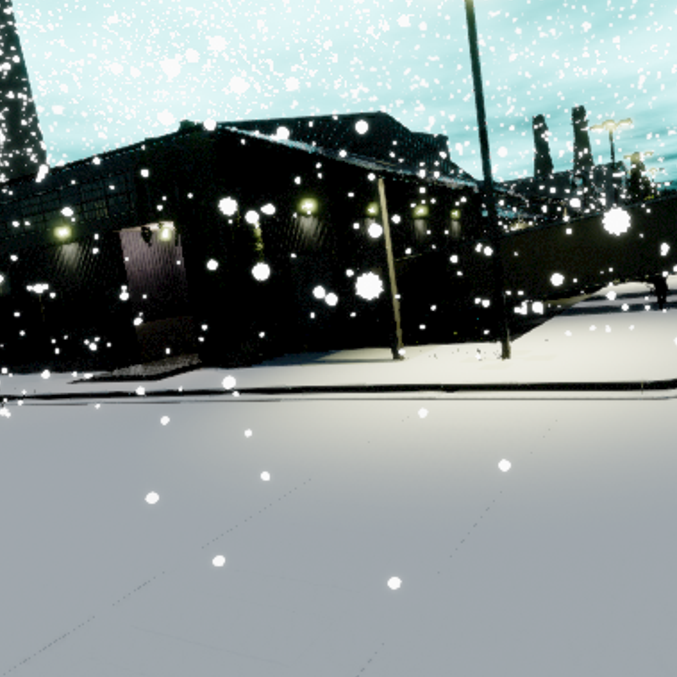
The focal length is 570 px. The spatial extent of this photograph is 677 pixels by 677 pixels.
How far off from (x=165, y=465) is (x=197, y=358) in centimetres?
1161

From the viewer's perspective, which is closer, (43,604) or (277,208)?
(43,604)

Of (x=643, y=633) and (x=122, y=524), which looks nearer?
(x=643, y=633)

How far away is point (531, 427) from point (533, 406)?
136 centimetres

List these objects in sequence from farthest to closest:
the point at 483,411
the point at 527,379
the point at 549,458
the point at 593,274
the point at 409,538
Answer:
the point at 593,274 > the point at 527,379 > the point at 483,411 > the point at 549,458 > the point at 409,538

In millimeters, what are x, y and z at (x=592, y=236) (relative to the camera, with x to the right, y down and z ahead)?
(9591, -3849, 20153)

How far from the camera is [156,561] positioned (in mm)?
7097

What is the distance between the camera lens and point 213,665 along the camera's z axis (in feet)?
16.4

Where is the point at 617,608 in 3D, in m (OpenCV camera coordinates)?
(2.33, 2.24, 4.54)

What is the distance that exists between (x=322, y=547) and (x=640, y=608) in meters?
3.42

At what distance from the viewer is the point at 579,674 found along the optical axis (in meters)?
3.95

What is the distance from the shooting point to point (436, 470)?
8.33 meters

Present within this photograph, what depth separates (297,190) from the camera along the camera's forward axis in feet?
73.9

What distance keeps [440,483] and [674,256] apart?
15873mm

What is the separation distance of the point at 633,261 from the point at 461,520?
16658 mm

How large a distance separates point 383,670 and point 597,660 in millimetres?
1607

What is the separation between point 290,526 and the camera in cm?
738

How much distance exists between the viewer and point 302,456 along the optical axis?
10064mm

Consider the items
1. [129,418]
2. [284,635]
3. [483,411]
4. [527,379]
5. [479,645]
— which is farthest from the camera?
[129,418]

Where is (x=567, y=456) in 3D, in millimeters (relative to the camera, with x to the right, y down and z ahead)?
(3352, 1715, 7973)

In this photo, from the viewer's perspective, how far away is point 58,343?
2581cm

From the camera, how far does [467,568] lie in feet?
18.4

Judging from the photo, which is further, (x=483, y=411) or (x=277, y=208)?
(x=277, y=208)
